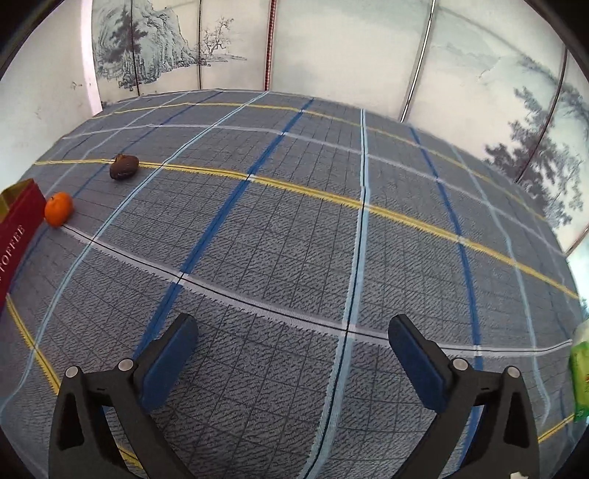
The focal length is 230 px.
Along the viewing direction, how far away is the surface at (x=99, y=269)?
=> 12.2 cm
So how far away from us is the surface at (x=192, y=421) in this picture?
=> 7.9 cm
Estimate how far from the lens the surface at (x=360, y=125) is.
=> 32.0 cm
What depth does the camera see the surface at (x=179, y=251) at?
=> 14.0 cm
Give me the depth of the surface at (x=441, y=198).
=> 21.6 cm
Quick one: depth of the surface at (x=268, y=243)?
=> 15.2 cm
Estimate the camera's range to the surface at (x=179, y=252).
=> 13.9 cm
